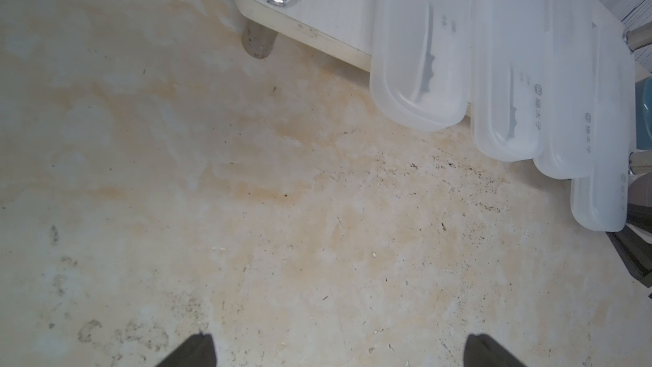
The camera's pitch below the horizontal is 65°.
